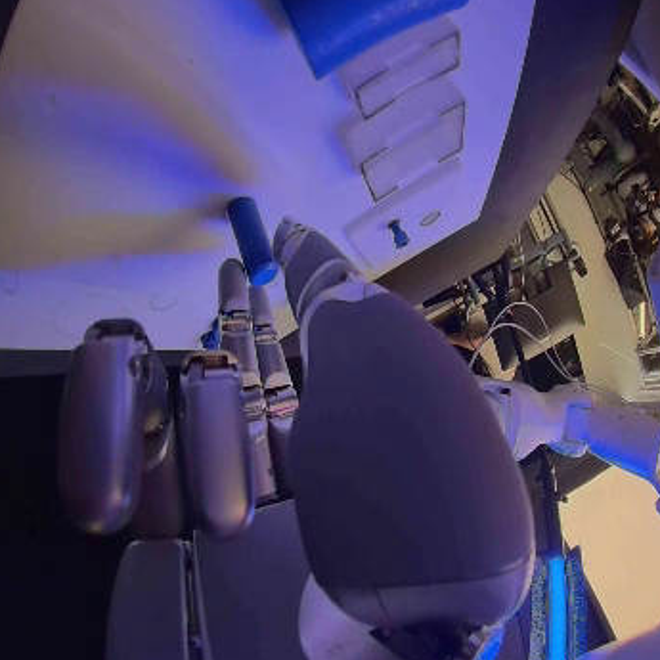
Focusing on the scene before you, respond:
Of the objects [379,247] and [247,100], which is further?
[379,247]

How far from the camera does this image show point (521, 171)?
0.785 feet

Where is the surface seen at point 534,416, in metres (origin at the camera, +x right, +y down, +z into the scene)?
(0.340, 0.110, 0.339)

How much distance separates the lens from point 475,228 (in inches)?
13.76

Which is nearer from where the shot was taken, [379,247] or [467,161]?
[467,161]

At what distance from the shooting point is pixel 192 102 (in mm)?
77

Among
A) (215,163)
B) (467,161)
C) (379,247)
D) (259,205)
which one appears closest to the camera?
(215,163)

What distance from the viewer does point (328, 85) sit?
9.8 cm

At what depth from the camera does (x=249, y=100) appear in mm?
89

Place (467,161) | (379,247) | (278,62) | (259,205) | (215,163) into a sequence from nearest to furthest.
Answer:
(278,62), (215,163), (259,205), (467,161), (379,247)

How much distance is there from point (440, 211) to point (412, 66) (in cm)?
17.4

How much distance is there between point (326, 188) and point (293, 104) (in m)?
0.06

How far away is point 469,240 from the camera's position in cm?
39.3

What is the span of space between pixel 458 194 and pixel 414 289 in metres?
0.30

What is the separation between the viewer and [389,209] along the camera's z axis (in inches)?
8.00

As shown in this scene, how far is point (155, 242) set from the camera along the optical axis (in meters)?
0.12

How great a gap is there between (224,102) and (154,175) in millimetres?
41

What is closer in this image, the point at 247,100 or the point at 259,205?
the point at 247,100

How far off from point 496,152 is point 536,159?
0.338 ft

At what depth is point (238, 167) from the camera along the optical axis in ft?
0.38

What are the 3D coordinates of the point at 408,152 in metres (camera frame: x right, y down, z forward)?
(0.046, -0.083, 0.134)

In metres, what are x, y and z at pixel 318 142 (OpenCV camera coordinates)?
(-0.006, -0.081, 0.125)

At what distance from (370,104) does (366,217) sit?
4.20 inches
